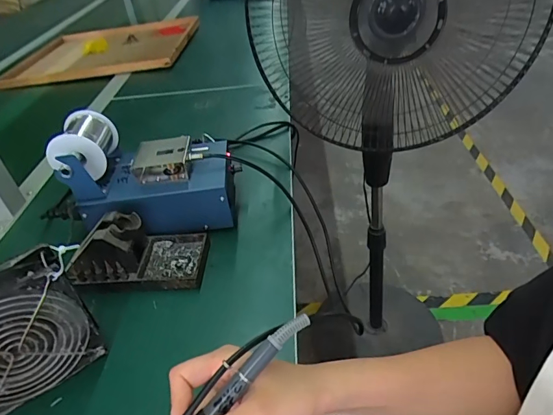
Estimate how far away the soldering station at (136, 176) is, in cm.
52.7
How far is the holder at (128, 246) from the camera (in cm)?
47.4
